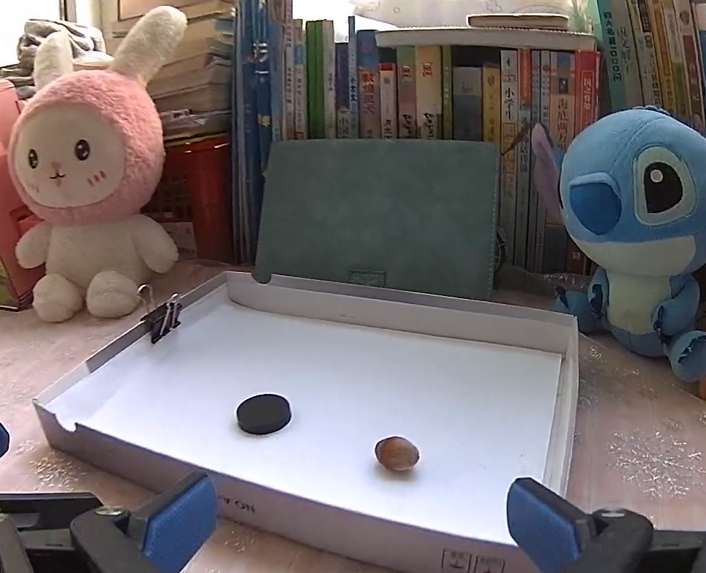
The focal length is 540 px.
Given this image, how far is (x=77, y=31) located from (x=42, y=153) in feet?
1.280

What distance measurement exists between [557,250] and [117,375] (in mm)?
405

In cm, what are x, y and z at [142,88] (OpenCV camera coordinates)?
(-19.2, -18.6, 45.4)

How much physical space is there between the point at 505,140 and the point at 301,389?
12.05 inches

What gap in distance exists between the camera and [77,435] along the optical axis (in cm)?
27.6

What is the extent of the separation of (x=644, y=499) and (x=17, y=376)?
450mm

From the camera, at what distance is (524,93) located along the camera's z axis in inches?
18.40

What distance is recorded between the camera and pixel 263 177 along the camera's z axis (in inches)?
21.85

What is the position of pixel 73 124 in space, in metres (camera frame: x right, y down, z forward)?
(-0.242, -0.147, 0.419)

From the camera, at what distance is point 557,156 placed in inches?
17.22

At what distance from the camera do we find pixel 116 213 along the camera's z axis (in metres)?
0.473

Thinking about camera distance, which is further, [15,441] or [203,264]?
[203,264]

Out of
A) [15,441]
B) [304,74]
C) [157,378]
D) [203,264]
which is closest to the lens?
[15,441]

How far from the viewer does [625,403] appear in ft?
1.073

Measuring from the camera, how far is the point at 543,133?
43.5 centimetres

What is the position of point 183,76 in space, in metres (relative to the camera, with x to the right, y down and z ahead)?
(-0.167, -0.212, 0.497)

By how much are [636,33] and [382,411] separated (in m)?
0.422

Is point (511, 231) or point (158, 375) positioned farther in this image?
point (511, 231)

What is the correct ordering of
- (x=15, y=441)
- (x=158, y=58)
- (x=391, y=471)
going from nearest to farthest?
1. (x=391, y=471)
2. (x=15, y=441)
3. (x=158, y=58)

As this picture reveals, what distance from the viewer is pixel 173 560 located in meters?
0.103

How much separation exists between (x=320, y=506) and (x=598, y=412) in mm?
202

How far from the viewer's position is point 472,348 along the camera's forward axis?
393 mm

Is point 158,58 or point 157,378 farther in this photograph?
point 158,58
